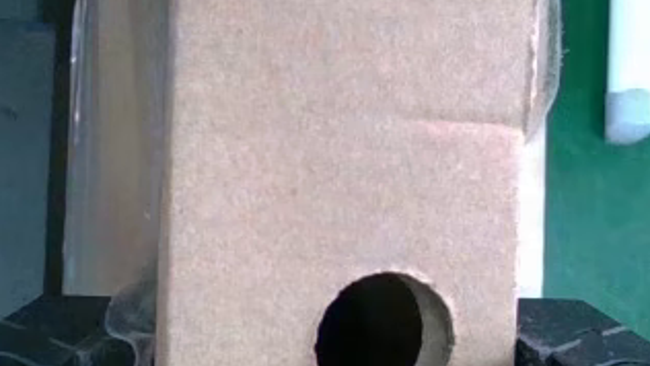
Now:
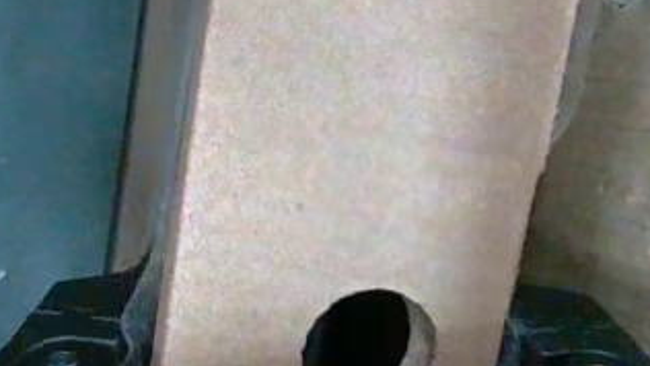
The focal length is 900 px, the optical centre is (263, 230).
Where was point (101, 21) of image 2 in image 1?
[28, 135]
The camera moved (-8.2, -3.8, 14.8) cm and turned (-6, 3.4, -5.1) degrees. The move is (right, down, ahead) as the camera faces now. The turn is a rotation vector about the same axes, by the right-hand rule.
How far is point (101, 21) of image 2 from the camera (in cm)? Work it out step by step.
In image 1: (28, 135)
Lens distortion: small
Without the rotation = (28, 135) rotated by (6, -3.4, 5.1) degrees = (-21, 12)
Disparity in x = -21 − 101 = -122 px
Pixels from centre = -21 − 263 = -284 px
Depth = (focal length × move right − pixels from centre × move ahead) ÷ disparity = (900 × (-8.2) − (-284) × 14.8) ÷ (-122) = (-7380 − (-4203.2)) ÷ (-122) = -3176.8 ÷ (-122) = 26.0 cm
